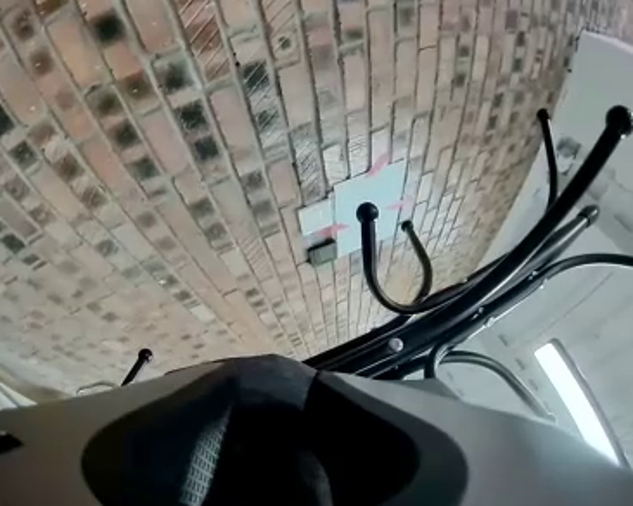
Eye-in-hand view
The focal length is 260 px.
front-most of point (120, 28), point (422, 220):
Point (120, 28)
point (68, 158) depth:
12.0 inches
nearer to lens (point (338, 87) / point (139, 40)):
Point (139, 40)
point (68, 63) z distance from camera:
8.5 inches
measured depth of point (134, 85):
11.3 inches
